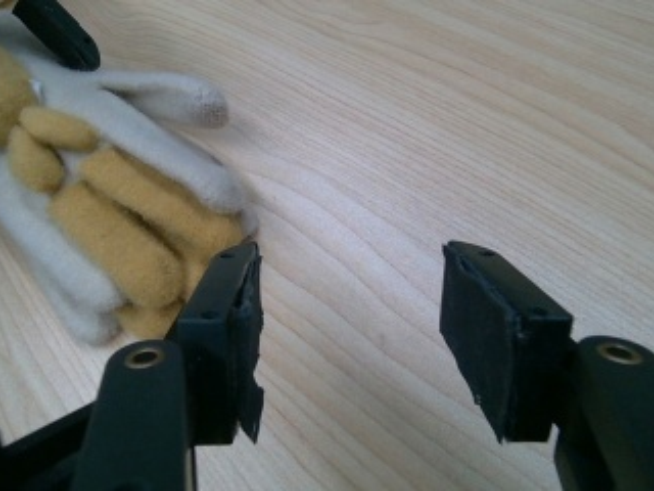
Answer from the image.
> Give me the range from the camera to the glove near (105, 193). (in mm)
about 163 millimetres
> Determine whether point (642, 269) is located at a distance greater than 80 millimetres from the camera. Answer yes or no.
yes
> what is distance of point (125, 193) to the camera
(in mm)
about 162 millimetres
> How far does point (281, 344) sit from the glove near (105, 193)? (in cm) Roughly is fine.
about 9 centimetres
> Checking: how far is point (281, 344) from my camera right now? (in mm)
about 158 millimetres
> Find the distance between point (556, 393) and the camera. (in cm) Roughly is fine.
about 7 centimetres
